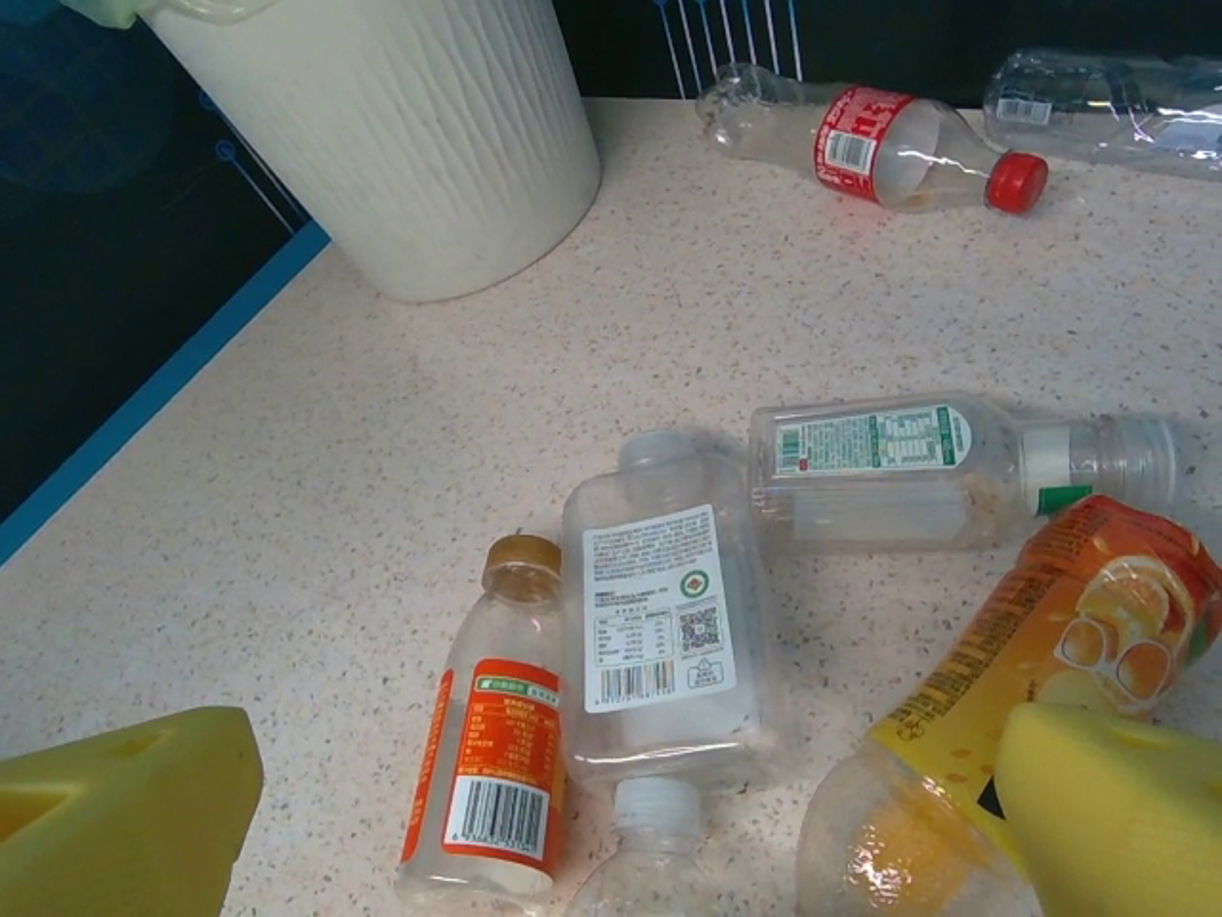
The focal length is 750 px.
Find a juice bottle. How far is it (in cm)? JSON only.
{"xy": [489, 791], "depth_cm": 27.3}
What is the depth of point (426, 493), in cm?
45.8
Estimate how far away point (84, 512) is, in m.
0.569
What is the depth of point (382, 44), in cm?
41.8
